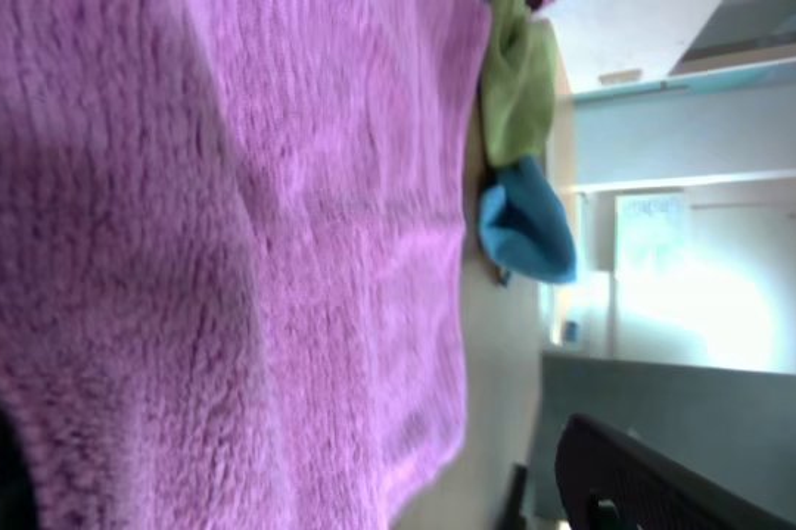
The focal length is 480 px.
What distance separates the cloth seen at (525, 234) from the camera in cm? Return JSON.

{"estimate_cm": 41.5}

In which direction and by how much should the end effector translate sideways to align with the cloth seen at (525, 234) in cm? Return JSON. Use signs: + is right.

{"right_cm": 16.6}

